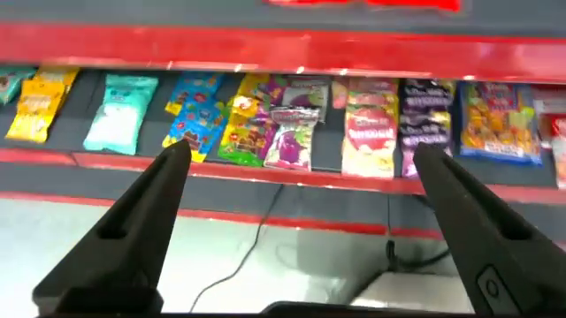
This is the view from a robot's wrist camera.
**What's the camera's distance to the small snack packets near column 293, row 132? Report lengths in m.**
Approximately 0.654 m.

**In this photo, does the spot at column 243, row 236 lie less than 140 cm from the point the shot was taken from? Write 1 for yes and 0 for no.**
1

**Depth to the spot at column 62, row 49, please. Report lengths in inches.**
Looks like 12.2 in.

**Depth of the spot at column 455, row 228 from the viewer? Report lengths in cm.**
Close to 9.9 cm.

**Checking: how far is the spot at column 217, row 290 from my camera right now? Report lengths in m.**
1.050 m, roughly.

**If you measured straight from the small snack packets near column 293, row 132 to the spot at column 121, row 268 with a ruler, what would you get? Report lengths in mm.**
About 595 mm.

